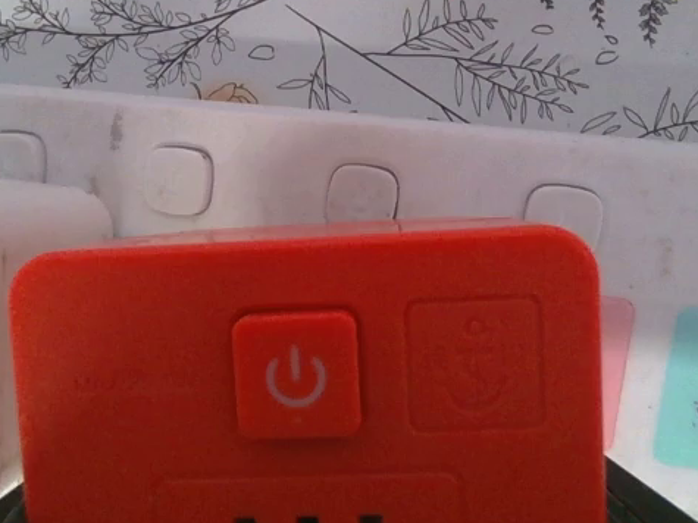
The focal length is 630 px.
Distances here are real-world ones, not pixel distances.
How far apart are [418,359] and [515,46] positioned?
0.117m

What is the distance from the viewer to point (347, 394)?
0.214 ft

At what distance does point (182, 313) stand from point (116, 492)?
21 mm

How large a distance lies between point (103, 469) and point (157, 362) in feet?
0.044

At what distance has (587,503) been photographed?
6.9 cm

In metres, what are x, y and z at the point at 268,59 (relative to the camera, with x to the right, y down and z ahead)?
(-0.022, -0.054, 0.166)

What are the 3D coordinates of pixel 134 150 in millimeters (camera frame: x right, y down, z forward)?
(-49, -25, 142)

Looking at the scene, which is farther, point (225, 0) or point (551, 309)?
point (225, 0)

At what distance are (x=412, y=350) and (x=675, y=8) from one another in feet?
0.434

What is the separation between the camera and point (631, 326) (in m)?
0.134

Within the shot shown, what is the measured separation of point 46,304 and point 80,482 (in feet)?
0.065

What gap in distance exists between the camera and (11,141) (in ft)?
0.474

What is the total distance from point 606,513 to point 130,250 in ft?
0.192

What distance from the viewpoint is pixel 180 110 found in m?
0.140

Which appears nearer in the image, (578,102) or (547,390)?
(547,390)

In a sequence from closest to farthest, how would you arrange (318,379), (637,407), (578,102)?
(318,379), (637,407), (578,102)

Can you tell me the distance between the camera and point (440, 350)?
0.066 meters

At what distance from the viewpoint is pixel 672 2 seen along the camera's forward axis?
153mm

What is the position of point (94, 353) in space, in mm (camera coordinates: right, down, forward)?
(-27, 10, 66)

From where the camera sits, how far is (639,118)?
0.157 metres

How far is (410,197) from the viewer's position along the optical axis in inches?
5.36

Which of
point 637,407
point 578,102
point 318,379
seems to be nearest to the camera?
point 318,379

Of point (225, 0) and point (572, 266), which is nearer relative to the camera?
point (572, 266)
